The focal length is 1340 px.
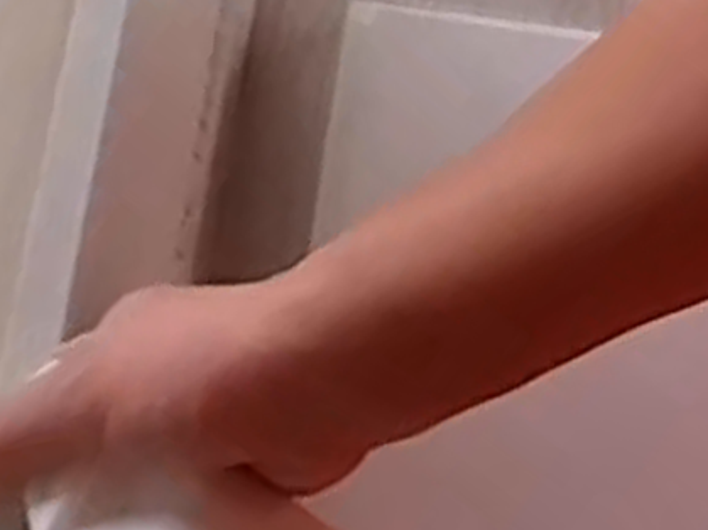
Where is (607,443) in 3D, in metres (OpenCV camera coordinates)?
(0.155, 0.108, 0.832)

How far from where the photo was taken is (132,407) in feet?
1.311

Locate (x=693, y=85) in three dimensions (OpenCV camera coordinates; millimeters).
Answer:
(92, -49, 361)

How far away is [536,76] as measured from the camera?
68.0 centimetres

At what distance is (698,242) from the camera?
38.7 centimetres

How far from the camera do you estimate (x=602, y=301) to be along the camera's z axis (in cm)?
39.6

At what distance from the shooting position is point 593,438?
32.73 inches

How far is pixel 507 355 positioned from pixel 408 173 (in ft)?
1.043

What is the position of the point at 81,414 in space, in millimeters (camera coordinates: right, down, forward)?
(-80, 44, 406)

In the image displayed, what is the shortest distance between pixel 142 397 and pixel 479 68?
0.345 metres

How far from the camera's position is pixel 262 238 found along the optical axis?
29.38 inches

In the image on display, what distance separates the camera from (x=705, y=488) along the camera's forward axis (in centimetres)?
83.2

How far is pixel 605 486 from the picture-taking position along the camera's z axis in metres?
0.824

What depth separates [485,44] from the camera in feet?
2.256

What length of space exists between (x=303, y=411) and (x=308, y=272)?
0.132 feet

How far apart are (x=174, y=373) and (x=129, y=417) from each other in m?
0.018
